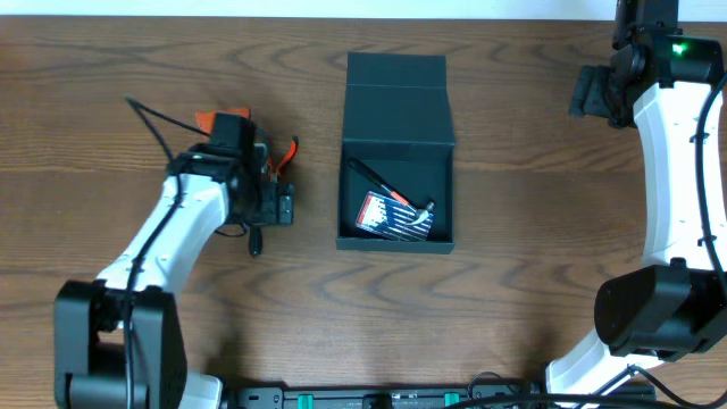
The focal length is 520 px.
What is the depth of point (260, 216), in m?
0.775
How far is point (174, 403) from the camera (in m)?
0.476
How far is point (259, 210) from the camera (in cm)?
77.7
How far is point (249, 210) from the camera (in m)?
0.740
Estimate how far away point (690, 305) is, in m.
0.483
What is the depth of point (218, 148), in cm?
66.8
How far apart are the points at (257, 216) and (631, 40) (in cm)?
53.6
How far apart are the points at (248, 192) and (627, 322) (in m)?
0.480
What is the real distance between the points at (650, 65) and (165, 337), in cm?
50.9
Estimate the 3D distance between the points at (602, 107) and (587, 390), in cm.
35.8
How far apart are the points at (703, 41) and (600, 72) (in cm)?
18.4
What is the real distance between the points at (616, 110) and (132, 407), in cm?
62.6
